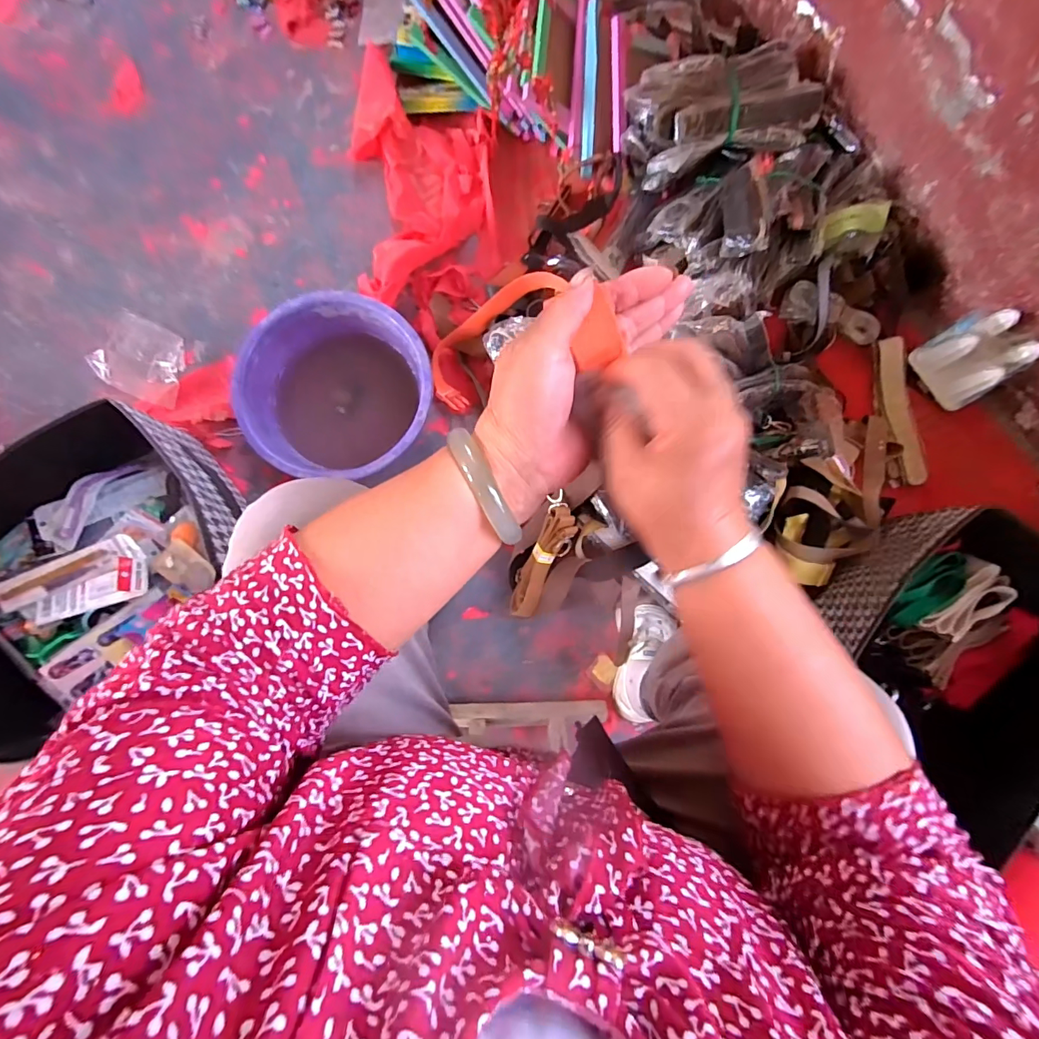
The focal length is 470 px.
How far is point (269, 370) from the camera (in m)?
0.700
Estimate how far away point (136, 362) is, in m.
0.794
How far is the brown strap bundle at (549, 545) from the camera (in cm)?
70.9
